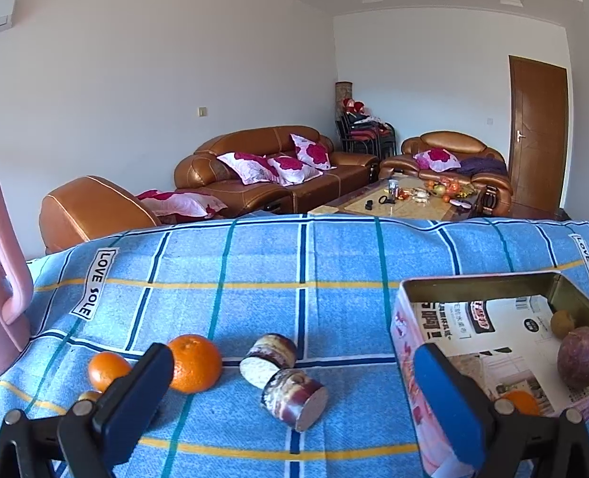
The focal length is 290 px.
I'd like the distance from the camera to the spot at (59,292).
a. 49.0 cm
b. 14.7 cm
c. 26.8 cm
c.

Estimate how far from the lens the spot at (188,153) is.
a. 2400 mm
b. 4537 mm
a.

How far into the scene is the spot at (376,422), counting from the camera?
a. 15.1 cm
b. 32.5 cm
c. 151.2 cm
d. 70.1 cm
a.

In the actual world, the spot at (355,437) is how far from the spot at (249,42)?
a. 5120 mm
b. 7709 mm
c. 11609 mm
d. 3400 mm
d.

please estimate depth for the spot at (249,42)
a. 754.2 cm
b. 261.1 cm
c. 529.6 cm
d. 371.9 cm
b.

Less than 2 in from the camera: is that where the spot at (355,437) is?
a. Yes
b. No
b.

